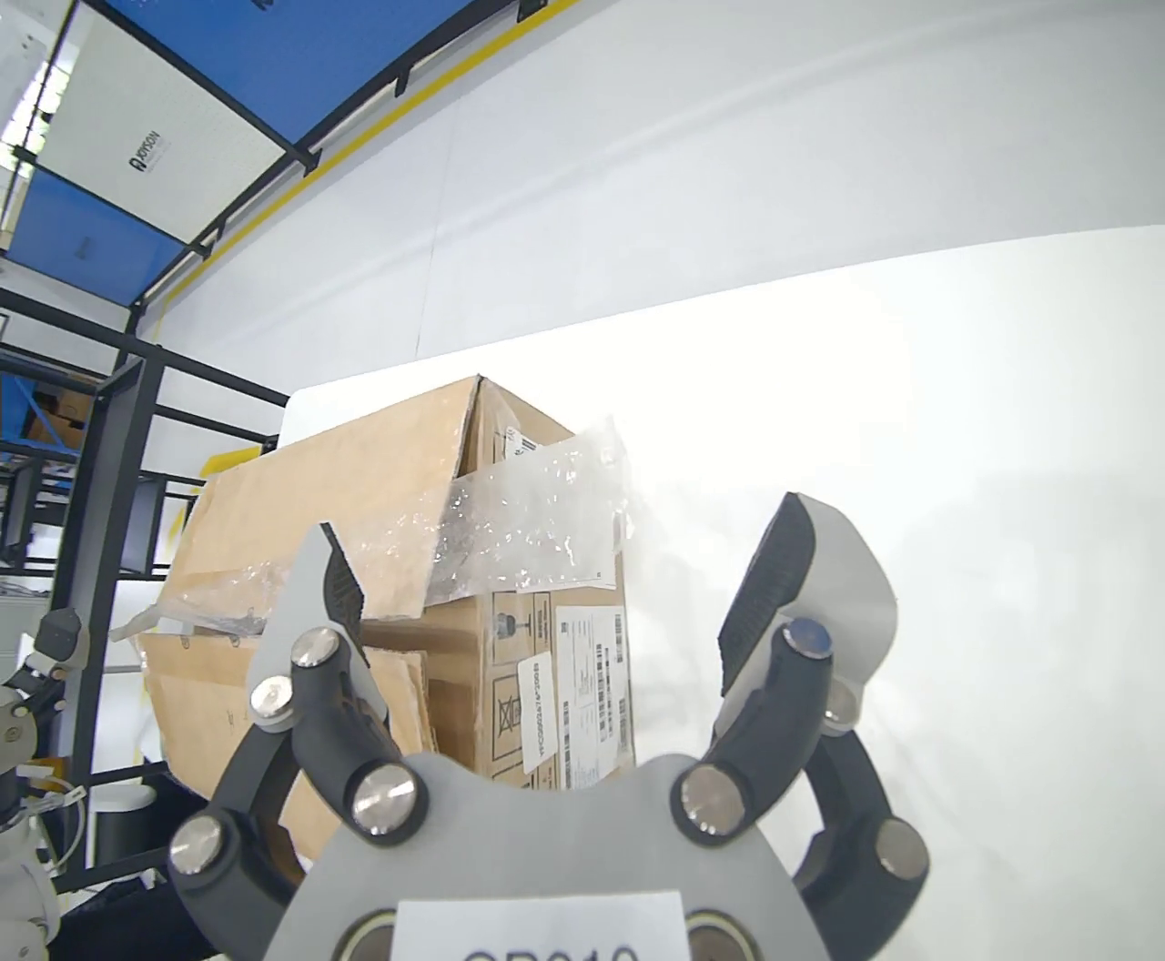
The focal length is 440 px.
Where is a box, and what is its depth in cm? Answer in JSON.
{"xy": [471, 515], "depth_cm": 19.2}
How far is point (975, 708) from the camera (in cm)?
21.0
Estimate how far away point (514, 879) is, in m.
0.051
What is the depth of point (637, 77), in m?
1.240
